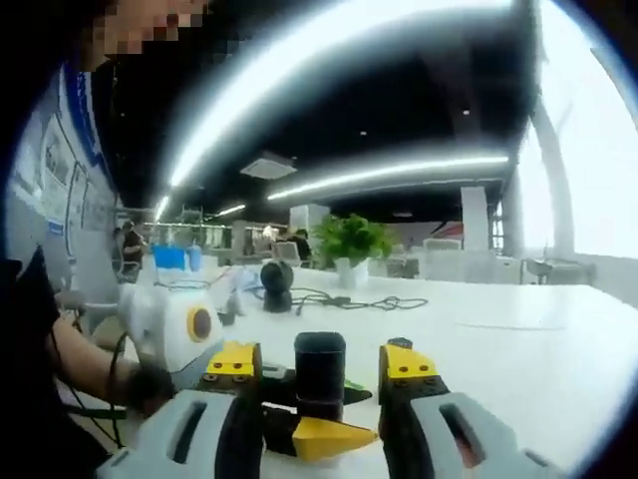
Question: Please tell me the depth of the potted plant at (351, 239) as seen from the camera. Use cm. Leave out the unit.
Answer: 83

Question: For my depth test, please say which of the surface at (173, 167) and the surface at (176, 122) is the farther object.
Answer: surface at (173, 167)

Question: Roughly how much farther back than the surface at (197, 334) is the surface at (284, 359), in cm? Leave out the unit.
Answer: 17

